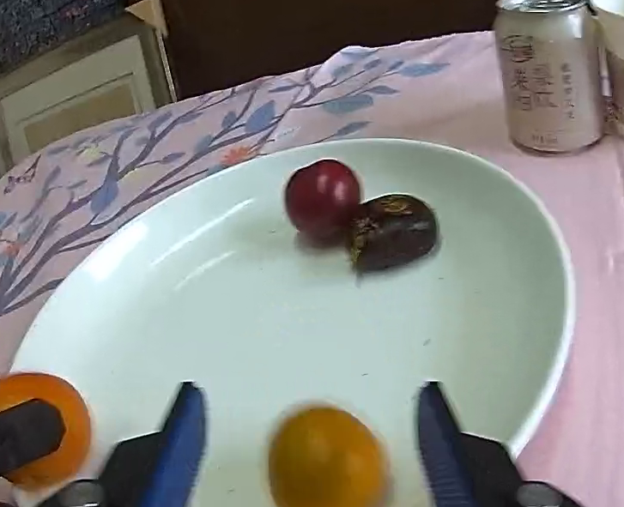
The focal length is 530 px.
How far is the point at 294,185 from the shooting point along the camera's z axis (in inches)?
10.74

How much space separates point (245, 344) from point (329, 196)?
0.276 feet

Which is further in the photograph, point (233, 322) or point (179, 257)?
point (179, 257)

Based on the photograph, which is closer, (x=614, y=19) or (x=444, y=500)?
(x=444, y=500)

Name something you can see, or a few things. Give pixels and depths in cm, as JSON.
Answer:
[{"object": "white plate", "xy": [155, 294], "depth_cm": 28.7}, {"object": "orange", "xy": [74, 429], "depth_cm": 17.1}, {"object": "drink can", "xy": [549, 71], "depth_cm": 26.2}, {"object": "red plum", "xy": [322, 199], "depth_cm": 26.4}, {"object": "dark brown fruit", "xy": [391, 233], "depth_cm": 24.0}]

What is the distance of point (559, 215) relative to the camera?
0.250 m

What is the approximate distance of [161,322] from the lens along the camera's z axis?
270 millimetres

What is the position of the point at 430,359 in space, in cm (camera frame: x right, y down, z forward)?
(4.6, 4.1, 20.0)

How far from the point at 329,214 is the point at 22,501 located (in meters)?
0.192

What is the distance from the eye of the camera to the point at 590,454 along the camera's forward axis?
15.1 centimetres

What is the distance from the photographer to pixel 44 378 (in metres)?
0.177

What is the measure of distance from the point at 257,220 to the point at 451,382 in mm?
163

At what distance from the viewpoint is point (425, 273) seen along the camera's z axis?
0.785ft

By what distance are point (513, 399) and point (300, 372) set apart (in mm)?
93

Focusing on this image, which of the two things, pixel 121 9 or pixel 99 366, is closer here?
pixel 99 366

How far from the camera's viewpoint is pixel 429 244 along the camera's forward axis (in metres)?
0.243

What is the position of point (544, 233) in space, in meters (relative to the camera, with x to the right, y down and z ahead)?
(0.092, -0.008, 0.195)

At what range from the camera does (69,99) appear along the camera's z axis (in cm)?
120.2
